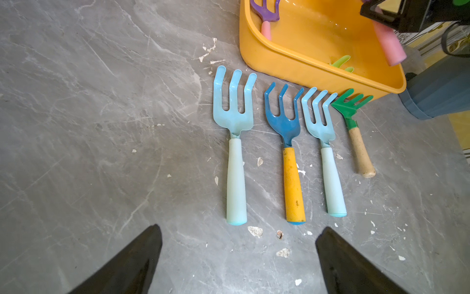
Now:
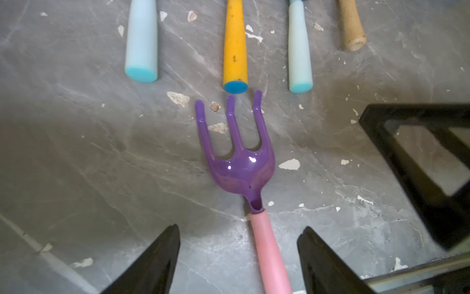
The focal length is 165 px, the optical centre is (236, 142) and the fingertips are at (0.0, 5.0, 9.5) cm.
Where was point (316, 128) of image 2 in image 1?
[348, 241]
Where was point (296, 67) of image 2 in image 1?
[334, 201]
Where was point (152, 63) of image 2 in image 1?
[245, 215]
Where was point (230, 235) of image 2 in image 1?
out of view
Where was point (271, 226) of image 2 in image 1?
out of view
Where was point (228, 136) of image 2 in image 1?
[291, 260]
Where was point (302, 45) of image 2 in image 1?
[336, 183]
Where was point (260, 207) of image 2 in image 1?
out of view
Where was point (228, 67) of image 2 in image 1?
[293, 209]
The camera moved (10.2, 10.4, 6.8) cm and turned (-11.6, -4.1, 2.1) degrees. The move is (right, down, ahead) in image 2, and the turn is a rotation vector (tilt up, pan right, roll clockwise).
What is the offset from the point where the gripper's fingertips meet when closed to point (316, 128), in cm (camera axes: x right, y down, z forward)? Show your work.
Match in image 1: (348, 241)
Lens distortion: small, but non-square pixels can throw off triangulation
Depth ≈ 20.2 cm
Right of the camera = (x - centre x) * depth / focal length = (316 - 236) * 20.2 / 165 = 9.8 cm
Down from the camera = (y - centre y) * depth / focal length = (128 - 142) * 20.2 / 165 = -1.7 cm
From the fingertips = (right, down, depth) - fingertips = (9.8, -1.7, 20.2) - (0.0, 5.0, 9.5) = (9.8, -6.7, 10.7) cm
Between the fingers? no
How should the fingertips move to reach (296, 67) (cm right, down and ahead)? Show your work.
Match in image 1: (334, 201)
Lens distortion: small, but non-square pixels can throw off triangulation
Depth ≈ 18.4 cm
Right of the camera ≈ 6.7 cm
Down from the camera ≈ -7.8 cm
From the fingertips = (right, down, depth) - fingertips = (6.7, -7.8, 18.4) - (0.0, 5.0, 9.5) = (6.7, -12.8, 8.9) cm
Between the fingers? no
